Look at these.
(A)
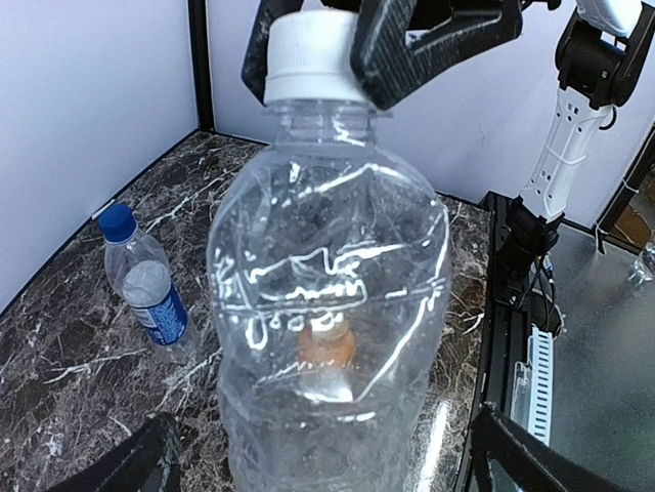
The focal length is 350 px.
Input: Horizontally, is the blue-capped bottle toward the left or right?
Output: left
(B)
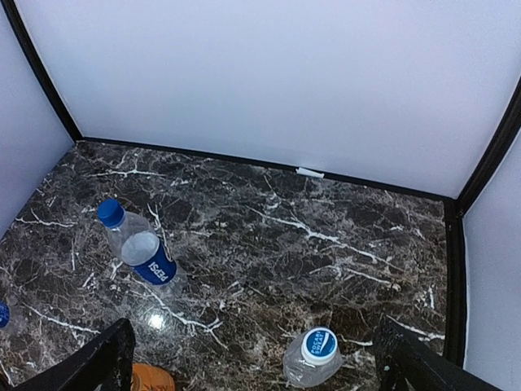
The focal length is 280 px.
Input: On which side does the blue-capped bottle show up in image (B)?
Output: left
